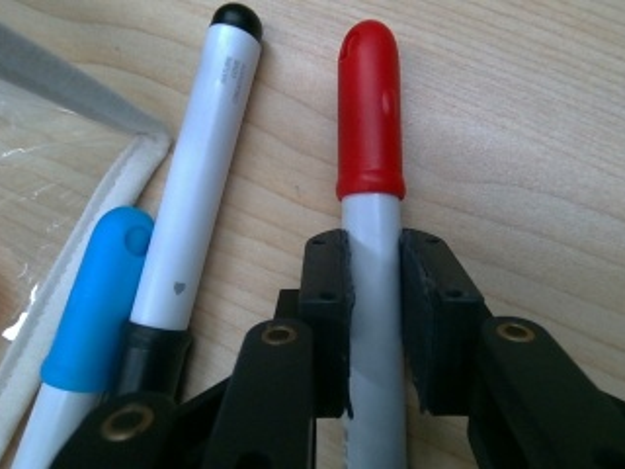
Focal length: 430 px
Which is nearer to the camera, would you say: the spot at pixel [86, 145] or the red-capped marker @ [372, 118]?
the red-capped marker @ [372, 118]
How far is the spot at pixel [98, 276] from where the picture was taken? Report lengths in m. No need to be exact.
0.11 metres
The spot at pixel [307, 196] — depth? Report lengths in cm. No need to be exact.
12 centimetres
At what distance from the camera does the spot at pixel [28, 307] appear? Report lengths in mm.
129 millimetres
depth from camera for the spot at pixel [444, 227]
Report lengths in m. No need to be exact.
0.11 metres
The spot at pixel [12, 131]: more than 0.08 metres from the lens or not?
yes
